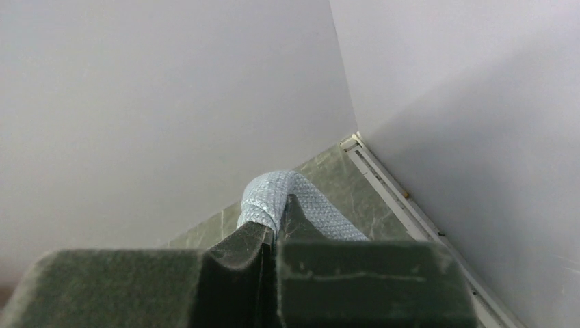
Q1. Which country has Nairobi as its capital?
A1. Kenya

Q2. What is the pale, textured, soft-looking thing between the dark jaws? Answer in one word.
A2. Cloth

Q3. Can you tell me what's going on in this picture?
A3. A dark gripper is at a pale, textured cloth above a grey-green surface, with plain light grey panels around it.

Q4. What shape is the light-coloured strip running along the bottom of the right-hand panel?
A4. It is long, narrow and straight.

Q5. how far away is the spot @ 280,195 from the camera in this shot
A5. The camera is 138 mm from the spot @ 280,195.

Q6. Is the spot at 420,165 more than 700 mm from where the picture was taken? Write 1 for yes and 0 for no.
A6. 0

